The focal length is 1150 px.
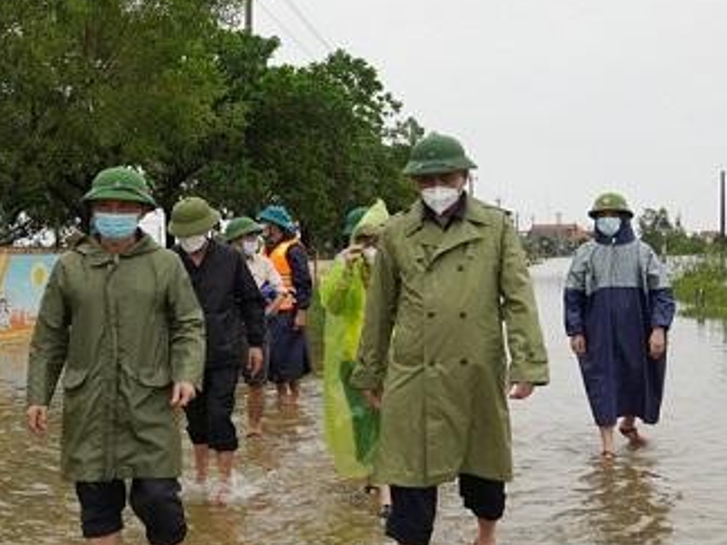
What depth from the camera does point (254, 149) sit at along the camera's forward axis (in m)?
33.9

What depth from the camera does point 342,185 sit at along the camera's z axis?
126ft

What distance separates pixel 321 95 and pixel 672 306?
26516 millimetres

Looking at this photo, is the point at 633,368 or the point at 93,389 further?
the point at 633,368

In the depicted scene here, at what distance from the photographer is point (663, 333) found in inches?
314

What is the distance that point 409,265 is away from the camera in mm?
4778

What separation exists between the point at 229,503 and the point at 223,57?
2794 cm

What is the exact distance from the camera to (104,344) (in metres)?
4.53

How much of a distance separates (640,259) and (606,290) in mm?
349

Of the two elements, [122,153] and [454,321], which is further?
[122,153]

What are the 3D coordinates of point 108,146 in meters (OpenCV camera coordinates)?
(-5.45, -2.70, 25.07)

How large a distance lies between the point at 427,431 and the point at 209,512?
224cm

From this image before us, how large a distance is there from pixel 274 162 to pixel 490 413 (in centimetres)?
2942

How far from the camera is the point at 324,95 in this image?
33772mm

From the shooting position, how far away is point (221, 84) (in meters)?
27.8

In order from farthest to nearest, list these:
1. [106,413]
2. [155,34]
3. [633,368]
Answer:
[155,34], [633,368], [106,413]

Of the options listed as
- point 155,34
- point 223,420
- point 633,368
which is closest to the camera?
point 223,420

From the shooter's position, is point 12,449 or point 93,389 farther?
point 12,449

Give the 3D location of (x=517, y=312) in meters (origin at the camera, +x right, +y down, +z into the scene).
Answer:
(0.64, 0.17, 4.74)

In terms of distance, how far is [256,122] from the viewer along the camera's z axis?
1329 inches

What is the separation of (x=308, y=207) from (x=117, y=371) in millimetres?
29746

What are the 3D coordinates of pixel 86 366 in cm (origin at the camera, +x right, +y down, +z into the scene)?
(-107, 37, 453)

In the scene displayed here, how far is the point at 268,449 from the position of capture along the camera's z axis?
8437 mm
